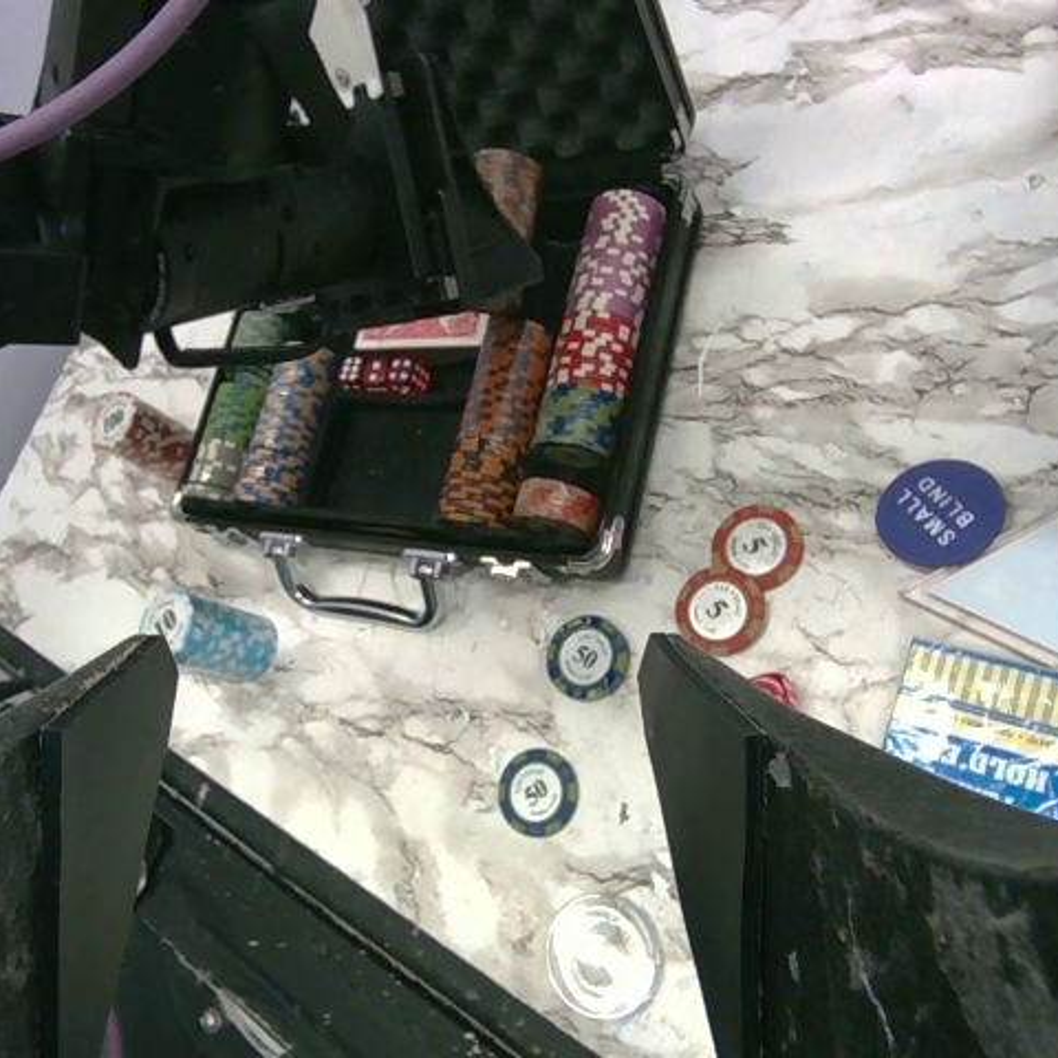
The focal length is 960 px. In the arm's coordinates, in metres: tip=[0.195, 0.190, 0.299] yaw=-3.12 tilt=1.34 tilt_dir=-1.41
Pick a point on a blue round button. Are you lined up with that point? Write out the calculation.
Blue round button: pixel (942, 512)
Where the gripper would land, going straight down: (816, 843)
Gap right in the image ~ 0.072 m
Gap up in the image ~ 0.121 m
Image right, in the arm's axes = (cos(yaw), sin(yaw)) = (cos(-3.12), sin(-3.12)) = (-1.000, -0.022)
Image up, in the arm's axes = (-sin(yaw), cos(yaw)) = (0.022, -1.000)
Move = gap right * image right + gap up * image up = 0.072 * (-1.000, -0.022) + 0.121 * (0.022, -1.000) = (-0.069, -0.123) m
Target = tip + move = (0.195, 0.190) + (-0.069, -0.123) = (0.126, 0.067) m
Distance to move = sqrt((-0.069)**2 + (-0.123)**2) = 0.141 m
Lined up (within 0.02 m)? 0.141 >= 0.02, so no
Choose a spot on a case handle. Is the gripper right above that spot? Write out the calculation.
Case handle: pixel (428, 563)
Where the gripper would land, going straight down: (816, 843)
Gap right in the image ~ -0.157 m
Gap up in the image ~ 0.143 m
Image right, in the arm's axes = (cos(yaw), sin(yaw)) = (cos(-3.12), sin(-3.12)) = (-1.000, -0.022)
Image up, in the arm's axes = (-sin(yaw), cos(yaw)) = (0.022, -1.000)
Move = gap right * image right + gap up * image up = -0.157 * (-1.000, -0.022) + 0.143 * (0.022, -1.000) = (0.160, -0.140) m
Target = tip + move = (0.195, 0.190) + (0.160, -0.140) = (0.355, 0.050) m
Distance to move = sqrt(0.160**2 + (-0.140)**2) = 0.213 m
Lined up (within 0.02 m)? 0.213 >= 0.02, so no
